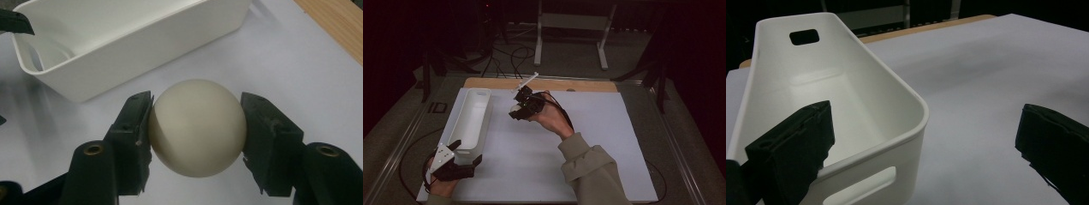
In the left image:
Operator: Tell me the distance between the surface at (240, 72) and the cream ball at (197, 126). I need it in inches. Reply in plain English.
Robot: Measured in 3D, the distance from the surface at (240, 72) to the cream ball at (197, 126) is 9.7 inches.
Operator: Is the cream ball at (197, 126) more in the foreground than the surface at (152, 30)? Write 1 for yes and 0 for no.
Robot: 1
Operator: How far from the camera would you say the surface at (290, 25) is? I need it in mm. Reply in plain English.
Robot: The distance from the camera to the surface at (290, 25) is 343 millimeters.
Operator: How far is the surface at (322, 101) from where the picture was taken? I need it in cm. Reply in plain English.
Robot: The camera is separated from the surface at (322, 101) by 29.9 centimeters.
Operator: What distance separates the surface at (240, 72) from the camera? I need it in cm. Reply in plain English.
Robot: The surface at (240, 72) has a depth from the camera of 31.5 centimeters.
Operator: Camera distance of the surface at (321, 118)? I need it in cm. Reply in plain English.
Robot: From the viewpoint of this photo, the surface at (321, 118) is 29.1 centimeters away.
